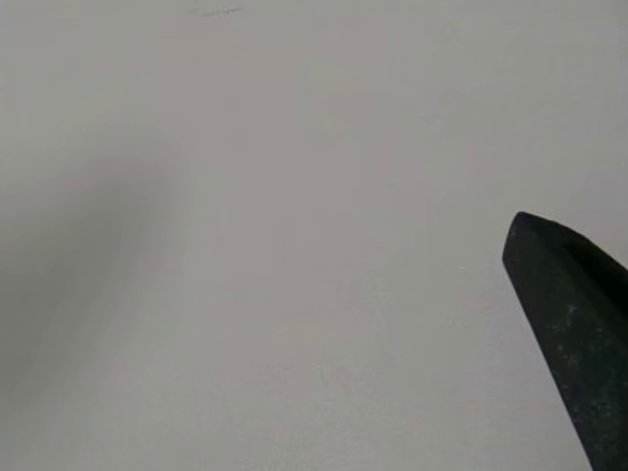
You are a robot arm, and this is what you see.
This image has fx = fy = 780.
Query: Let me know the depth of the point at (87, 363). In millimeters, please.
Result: 225
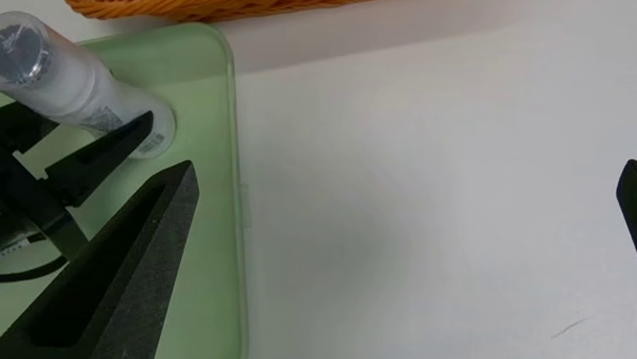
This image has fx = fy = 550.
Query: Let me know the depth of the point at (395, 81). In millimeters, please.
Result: 389
